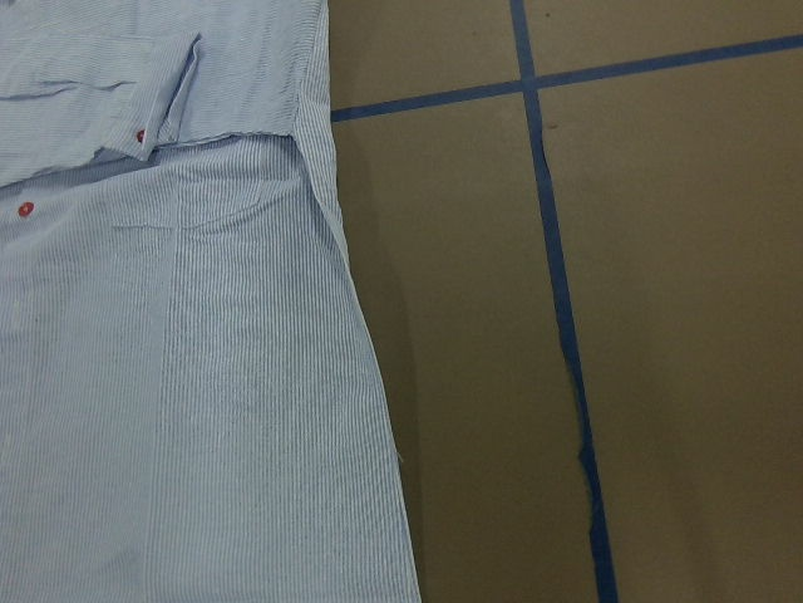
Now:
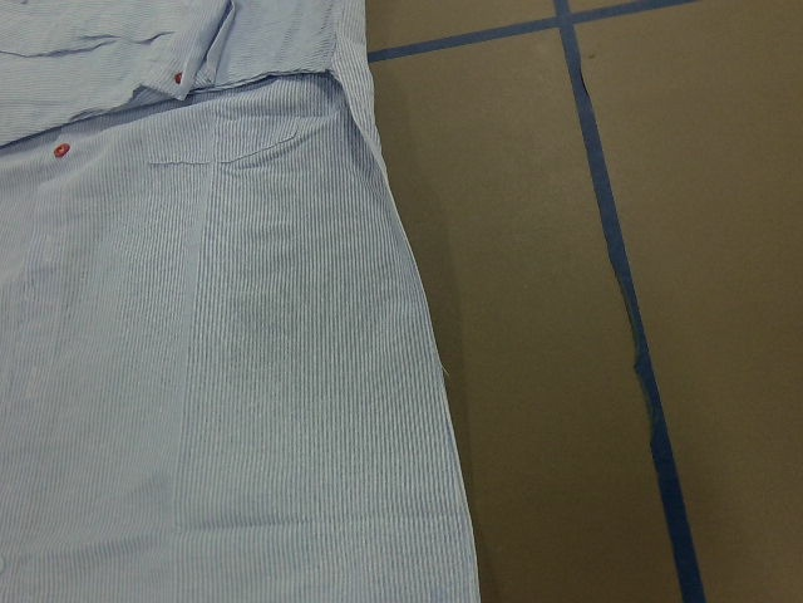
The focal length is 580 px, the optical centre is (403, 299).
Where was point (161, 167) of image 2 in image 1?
[125, 231]
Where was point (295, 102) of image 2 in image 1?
[258, 165]
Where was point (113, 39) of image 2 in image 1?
[74, 85]
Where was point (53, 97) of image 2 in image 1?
[16, 148]
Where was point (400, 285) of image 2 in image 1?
[359, 365]
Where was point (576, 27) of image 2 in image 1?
[539, 92]
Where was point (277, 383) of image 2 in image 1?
[241, 461]
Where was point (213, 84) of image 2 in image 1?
[177, 141]
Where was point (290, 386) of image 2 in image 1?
[253, 464]
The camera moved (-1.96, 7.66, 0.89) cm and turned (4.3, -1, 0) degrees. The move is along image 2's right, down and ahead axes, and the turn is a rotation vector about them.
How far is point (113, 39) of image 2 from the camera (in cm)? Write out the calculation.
In image 1: (74, 85)
Lens distortion: small
With the camera's turn undone = (74, 85) rotated by (-4.3, 1, 0) degrees = (95, 135)
Disparity in y = 135 - 39 = 96 px
Pixels from centre = 135 - 299 = -164 px
Depth = (focal length · move down - pixels from centre · move ahead) / disparity = (580 · 7.66 - (-164) · 0.89) / 96 = (4442.8 - (-145.96)) / 96 = 4588.76 / 96 = 47.8 cm
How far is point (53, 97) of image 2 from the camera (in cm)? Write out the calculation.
In image 1: (16, 148)
Lens distortion: small
With the camera's turn undone = (16, 148) rotated by (-4.3, 1, 0) degrees = (37, 195)
Disparity in y = 195 - 97 = 98 px
Pixels from centre = 195 - 299 = -104 px
Depth = (focal length · move down - pixels from centre · move ahead) / disparity = (580 · 7.66 - (-104) · 0.89) / 98 = (4442.8 - (-92.56)) / 98 = 4535.36 / 98 = 46.3 cm
